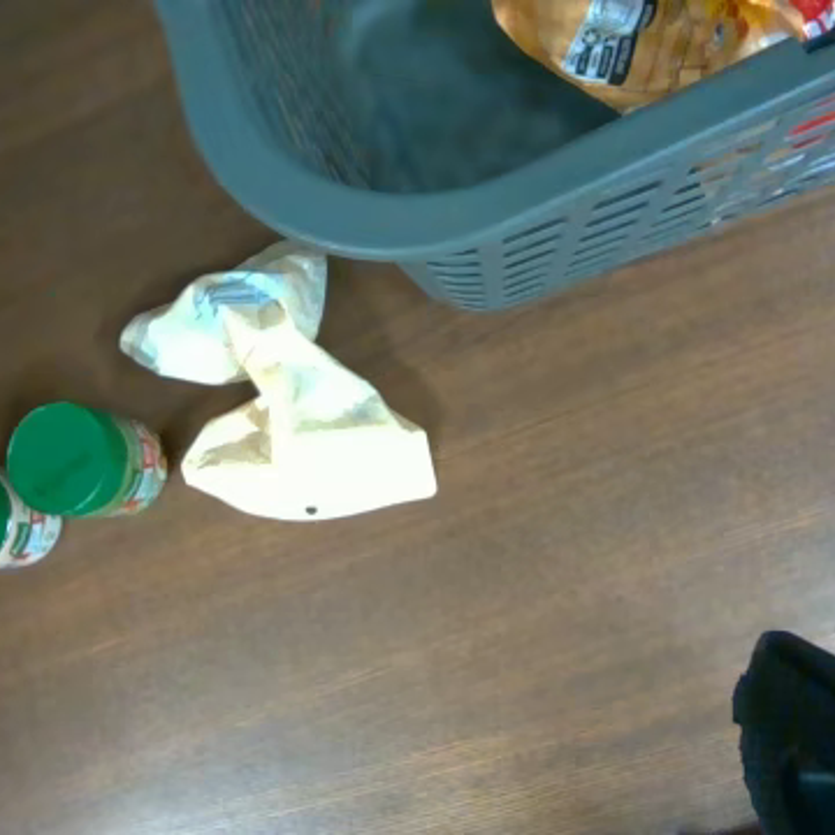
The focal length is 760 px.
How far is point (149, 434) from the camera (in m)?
0.496
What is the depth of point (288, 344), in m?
0.445
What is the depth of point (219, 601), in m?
0.491
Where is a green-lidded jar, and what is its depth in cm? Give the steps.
Position in the image: (86, 465)
Edges: (11, 445), (164, 483)
Size in pixels = sqrt((164 - 11)**2 + (483 - 445)**2) = 158 px
Actual size ~ 9.6 cm
Depth = focal length * actual size / size in pixels = 760 * 9.6 / 158 = 46.2 cm
